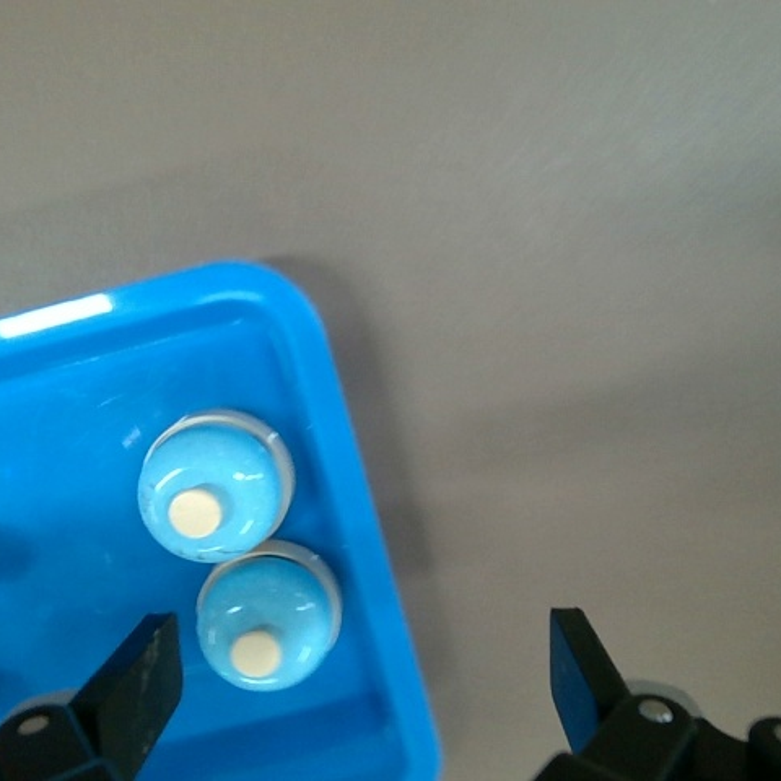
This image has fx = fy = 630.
Distance from the claw tips to the bells located at (213, 487) is estimated at 10 cm.
